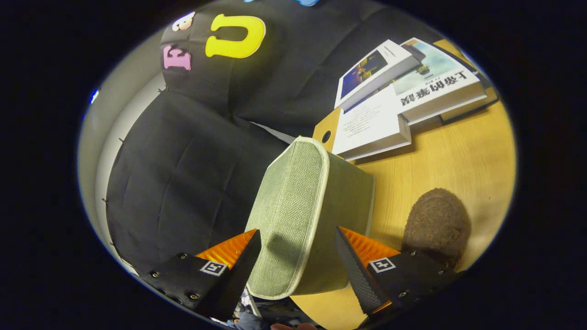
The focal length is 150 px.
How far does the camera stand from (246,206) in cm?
88.2

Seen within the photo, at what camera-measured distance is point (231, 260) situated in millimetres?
77

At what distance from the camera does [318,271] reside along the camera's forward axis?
15.7 centimetres

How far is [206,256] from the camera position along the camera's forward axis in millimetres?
75

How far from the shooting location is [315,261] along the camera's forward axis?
0.158 meters

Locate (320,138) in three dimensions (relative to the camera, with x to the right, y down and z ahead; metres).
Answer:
(0.098, -0.168, 0.665)

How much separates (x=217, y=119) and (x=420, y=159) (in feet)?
3.732

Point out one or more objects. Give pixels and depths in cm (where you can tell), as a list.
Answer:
- green fabric storage box (302, 215): 16.6 cm
- wooden bench (458, 156)

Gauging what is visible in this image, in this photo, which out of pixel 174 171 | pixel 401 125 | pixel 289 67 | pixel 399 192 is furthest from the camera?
pixel 174 171

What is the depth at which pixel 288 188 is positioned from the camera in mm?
186

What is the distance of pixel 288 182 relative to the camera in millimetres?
190

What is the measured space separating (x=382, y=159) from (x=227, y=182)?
86.6cm

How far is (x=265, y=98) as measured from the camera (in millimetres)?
727

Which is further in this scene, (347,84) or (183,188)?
(183,188)

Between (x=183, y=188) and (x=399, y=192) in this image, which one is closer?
(x=399, y=192)

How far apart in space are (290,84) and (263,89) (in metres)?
0.160

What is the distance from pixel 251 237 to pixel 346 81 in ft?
1.409

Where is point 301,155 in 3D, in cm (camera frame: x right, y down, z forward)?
(0.4, -2.5, 20.3)
